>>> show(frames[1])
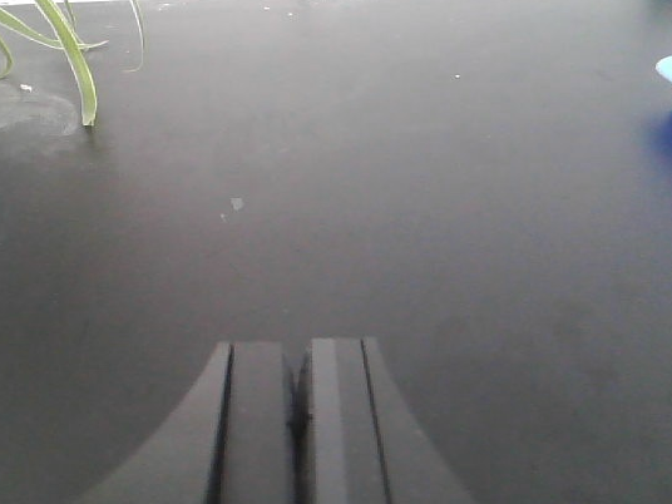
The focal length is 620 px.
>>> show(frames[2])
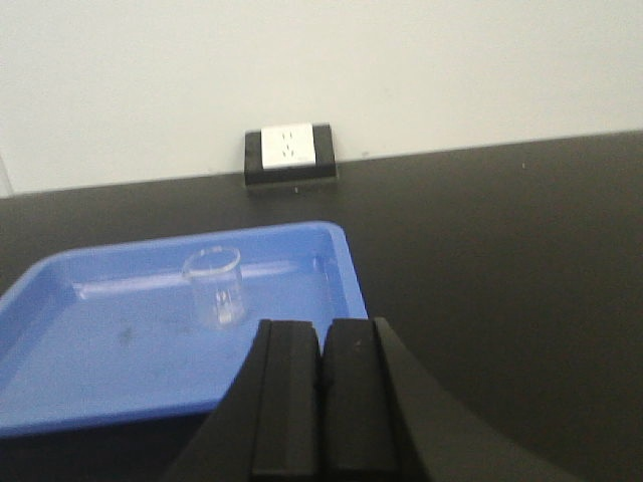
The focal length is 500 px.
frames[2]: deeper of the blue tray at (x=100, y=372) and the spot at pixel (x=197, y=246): The spot at pixel (x=197, y=246)
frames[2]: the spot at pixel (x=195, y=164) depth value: 87.2 cm
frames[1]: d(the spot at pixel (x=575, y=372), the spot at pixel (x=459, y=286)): 7.3 cm
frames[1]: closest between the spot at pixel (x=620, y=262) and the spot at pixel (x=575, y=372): The spot at pixel (x=575, y=372)
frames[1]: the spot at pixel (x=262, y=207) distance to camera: 40.2 cm
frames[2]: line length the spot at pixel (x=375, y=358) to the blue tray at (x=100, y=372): 36.9 cm
